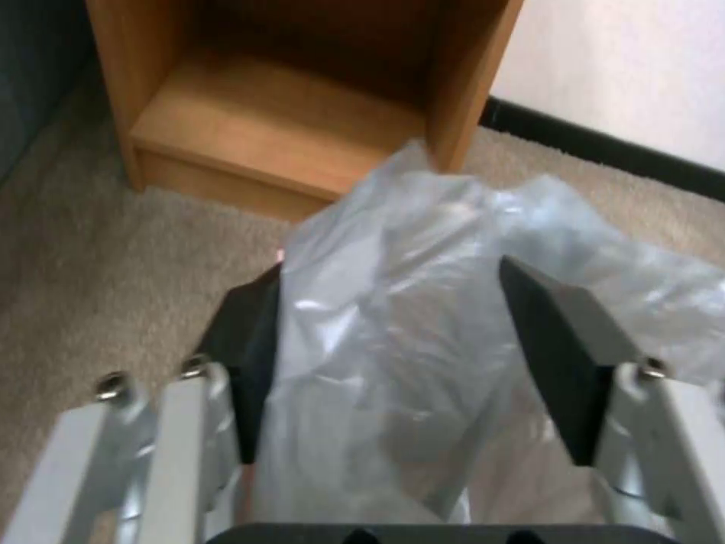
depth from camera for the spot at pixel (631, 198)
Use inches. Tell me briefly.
The spot at pixel (631, 198) appears at a camera distance of 29.8 inches.

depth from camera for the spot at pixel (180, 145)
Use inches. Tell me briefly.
The spot at pixel (180, 145) appears at a camera distance of 17.8 inches.

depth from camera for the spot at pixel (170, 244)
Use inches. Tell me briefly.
The spot at pixel (170, 244) appears at a camera distance of 17.9 inches.

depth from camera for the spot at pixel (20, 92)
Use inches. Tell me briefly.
The spot at pixel (20, 92) appears at a camera distance of 17.5 inches.

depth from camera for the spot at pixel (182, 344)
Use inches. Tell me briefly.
The spot at pixel (182, 344) appears at a camera distance of 15.8 inches.

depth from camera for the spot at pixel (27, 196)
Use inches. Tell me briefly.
The spot at pixel (27, 196) appears at a camera distance of 17.2 inches.

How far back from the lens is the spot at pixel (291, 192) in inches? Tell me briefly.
In this image, the depth of the spot at pixel (291, 192) is roughly 19.2 inches.

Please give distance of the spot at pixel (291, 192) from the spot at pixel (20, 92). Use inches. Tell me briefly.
Between the spot at pixel (291, 192) and the spot at pixel (20, 92), the distance is 13.0 inches.

